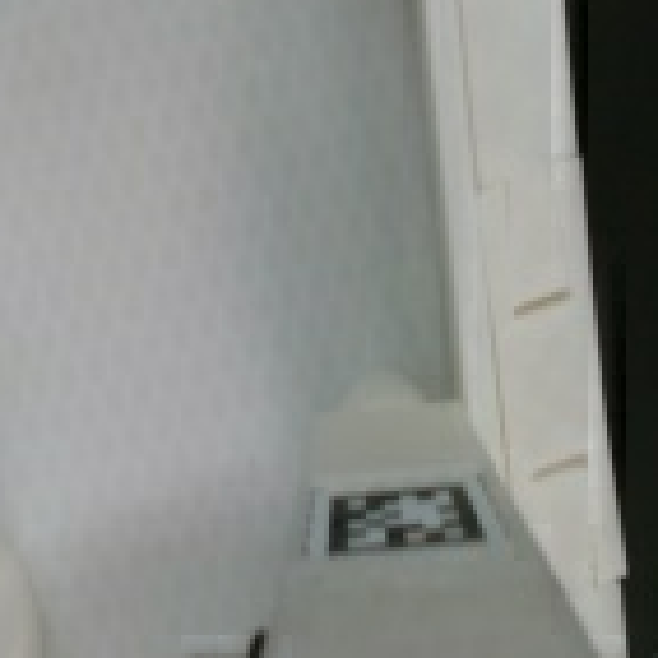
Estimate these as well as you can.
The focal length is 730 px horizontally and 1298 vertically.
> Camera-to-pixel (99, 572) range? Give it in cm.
18.3 centimetres.
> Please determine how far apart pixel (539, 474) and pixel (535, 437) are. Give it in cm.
0.4 centimetres.
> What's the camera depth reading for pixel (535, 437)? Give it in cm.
14.8 centimetres.
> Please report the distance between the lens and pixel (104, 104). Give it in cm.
17.7 centimetres.
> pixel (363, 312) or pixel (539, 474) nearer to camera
Pixel (539, 474).
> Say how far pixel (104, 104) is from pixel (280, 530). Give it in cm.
7.1 centimetres.
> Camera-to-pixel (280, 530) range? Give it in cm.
18.1 centimetres.
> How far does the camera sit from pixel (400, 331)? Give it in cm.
17.6 centimetres.
